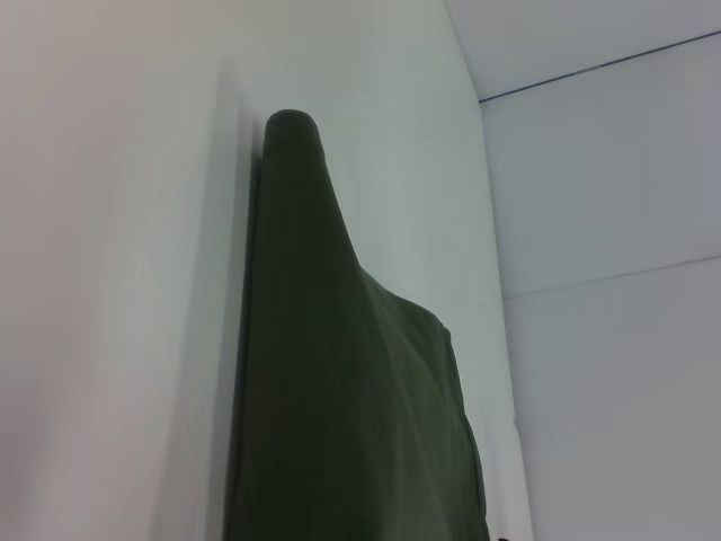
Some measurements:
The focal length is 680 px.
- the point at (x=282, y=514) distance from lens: 21.7 centimeters
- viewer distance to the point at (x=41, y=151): 19.3 centimeters
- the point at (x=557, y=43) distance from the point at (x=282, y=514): 101.9 centimeters
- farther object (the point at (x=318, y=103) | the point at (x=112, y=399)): The point at (x=318, y=103)
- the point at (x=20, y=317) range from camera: 17.5 centimeters
